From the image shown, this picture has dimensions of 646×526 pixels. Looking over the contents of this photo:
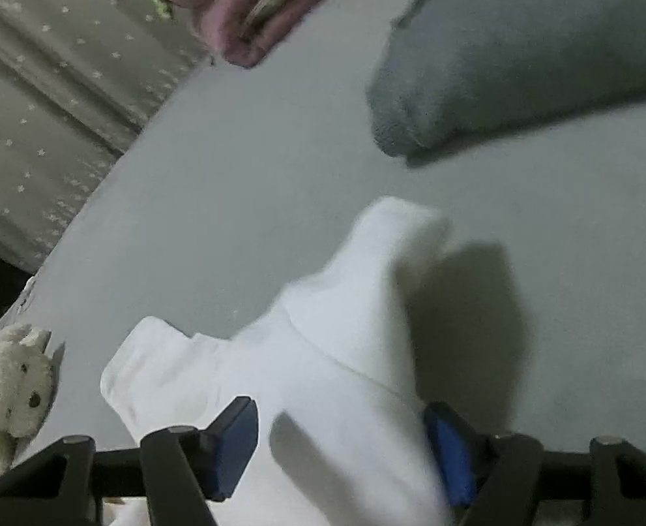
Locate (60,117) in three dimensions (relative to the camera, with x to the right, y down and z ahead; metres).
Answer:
(-1.283, -0.725, 2.061)

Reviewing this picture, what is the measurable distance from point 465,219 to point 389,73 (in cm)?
10.3

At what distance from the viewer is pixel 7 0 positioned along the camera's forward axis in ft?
5.51

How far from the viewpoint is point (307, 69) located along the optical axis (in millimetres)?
522

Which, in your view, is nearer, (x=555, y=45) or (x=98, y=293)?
(x=555, y=45)

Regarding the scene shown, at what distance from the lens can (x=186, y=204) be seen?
1.801ft

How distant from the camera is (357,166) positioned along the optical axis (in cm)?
31.9

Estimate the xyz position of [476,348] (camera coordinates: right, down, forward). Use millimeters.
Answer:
(59, 32, 178)

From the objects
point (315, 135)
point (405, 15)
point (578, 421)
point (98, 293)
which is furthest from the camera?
point (98, 293)

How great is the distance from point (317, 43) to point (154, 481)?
57.6cm

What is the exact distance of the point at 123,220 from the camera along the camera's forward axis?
30.21 inches

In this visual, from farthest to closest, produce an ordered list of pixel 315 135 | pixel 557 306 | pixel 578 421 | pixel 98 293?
pixel 98 293 → pixel 315 135 → pixel 557 306 → pixel 578 421

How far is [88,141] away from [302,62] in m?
2.00

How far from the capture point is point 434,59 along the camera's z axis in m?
0.23

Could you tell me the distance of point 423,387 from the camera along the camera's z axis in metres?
0.18

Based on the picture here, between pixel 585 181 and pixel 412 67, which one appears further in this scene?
pixel 412 67

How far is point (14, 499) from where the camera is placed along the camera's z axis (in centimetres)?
6.0

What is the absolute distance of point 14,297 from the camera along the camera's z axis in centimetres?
226.5

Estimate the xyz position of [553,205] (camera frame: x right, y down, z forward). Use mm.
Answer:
(97, -25, 187)

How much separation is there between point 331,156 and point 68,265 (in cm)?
84.9

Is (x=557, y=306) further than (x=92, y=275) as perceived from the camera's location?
No

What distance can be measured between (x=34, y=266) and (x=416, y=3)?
268.6cm

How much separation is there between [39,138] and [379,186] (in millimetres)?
2372
